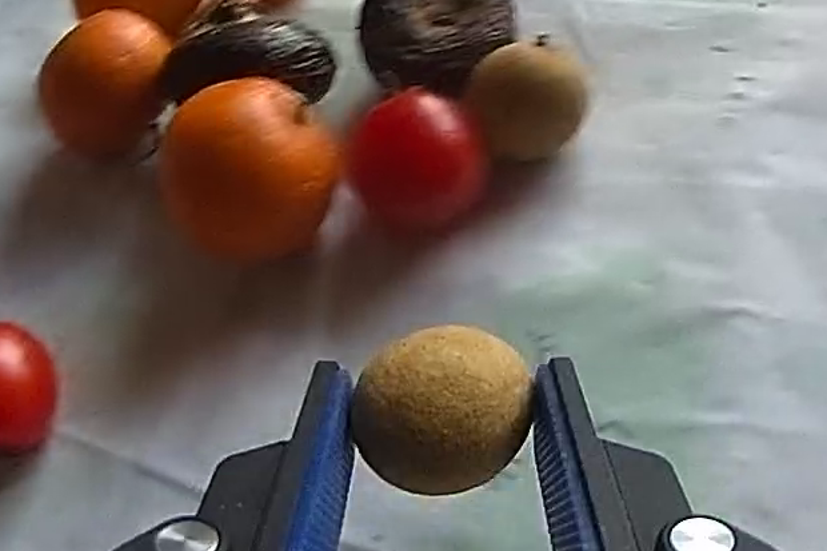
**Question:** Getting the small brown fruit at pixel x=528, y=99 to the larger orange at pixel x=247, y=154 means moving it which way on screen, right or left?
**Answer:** left

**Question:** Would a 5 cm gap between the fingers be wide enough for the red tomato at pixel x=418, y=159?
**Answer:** yes

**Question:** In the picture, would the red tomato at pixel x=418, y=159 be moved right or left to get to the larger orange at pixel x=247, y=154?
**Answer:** left

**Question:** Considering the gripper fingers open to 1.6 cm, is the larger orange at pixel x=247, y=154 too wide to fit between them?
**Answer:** yes

